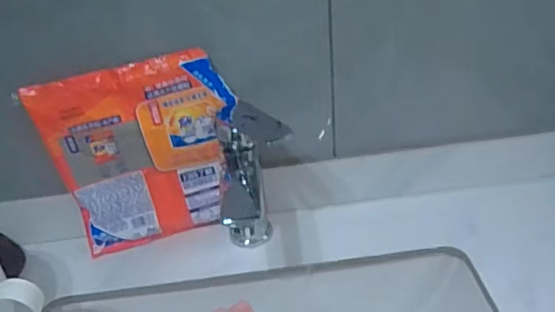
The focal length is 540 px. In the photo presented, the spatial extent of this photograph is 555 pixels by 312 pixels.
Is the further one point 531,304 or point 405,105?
point 405,105

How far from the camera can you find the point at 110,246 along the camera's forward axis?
24.13 inches

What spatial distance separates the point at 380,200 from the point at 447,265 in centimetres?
10.6

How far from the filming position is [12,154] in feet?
2.362

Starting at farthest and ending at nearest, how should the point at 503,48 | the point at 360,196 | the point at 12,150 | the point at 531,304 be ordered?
the point at 12,150
the point at 360,196
the point at 503,48
the point at 531,304

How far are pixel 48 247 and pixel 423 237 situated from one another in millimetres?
431

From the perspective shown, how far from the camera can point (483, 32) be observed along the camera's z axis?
1.864 ft

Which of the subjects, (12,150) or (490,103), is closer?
(490,103)

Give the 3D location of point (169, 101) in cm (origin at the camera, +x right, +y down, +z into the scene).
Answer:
(-11.2, -5.7, 55.8)

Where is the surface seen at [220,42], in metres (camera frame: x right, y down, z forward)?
(-0.057, -0.114, 0.538)

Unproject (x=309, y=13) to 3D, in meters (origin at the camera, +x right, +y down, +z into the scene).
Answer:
(0.032, -0.142, 0.536)

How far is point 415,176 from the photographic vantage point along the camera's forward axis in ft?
2.067

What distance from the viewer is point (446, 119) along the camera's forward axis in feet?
1.988

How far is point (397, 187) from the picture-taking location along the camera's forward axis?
636 millimetres

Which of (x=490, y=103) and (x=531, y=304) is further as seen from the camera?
(x=490, y=103)

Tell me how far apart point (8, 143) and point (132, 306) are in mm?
298

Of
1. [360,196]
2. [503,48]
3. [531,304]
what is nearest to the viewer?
[531,304]

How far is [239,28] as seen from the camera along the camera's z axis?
533 millimetres

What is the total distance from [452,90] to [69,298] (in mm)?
472

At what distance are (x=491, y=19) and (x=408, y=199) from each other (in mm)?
219

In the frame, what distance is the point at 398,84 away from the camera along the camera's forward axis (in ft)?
1.924

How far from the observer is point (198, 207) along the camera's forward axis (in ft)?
2.001

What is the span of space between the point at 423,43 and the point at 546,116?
182mm
